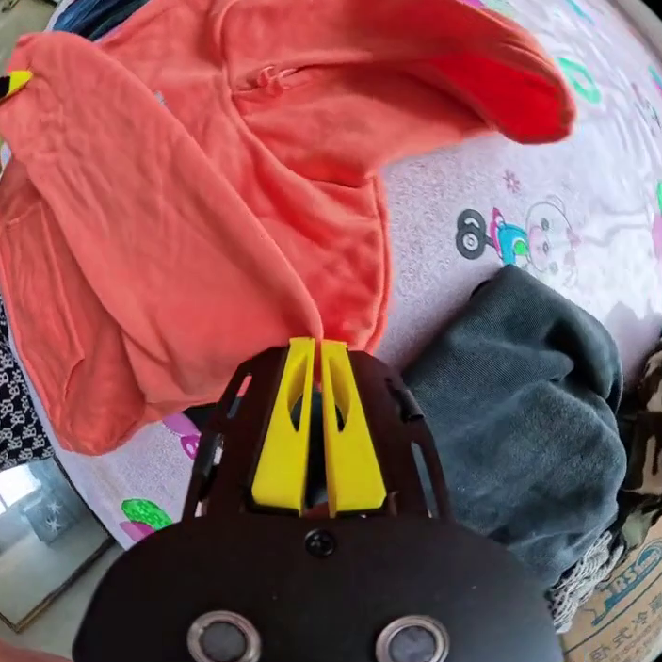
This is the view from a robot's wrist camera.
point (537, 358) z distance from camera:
0.234 m.
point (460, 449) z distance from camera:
0.266 m.
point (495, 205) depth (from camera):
0.266 m.
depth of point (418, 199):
0.270 m.
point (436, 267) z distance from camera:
0.285 m.
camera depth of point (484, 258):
0.279 m.
